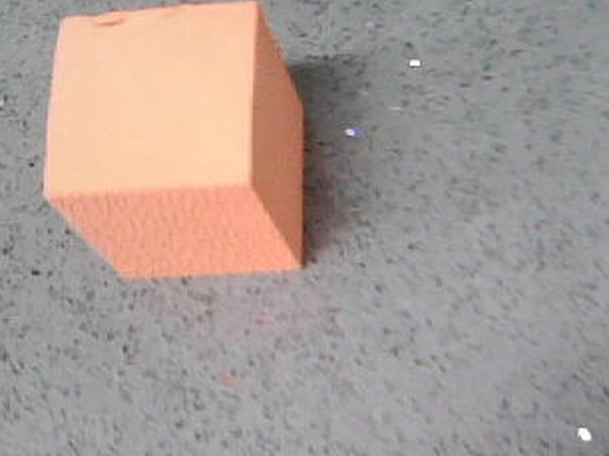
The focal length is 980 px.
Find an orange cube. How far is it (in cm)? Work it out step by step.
Position in the image: (176, 108)
Endpoints: (174, 6), (174, 275)
Span in pixels = 275 - 6 = 269 px
True span ≈ 8.3 cm
Depth = focal length · true span / span in pixels = 980 · 8.3 / 269 = 30.2 cm
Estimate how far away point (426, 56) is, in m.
0.349
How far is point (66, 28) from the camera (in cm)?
29.4
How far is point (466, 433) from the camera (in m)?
0.302
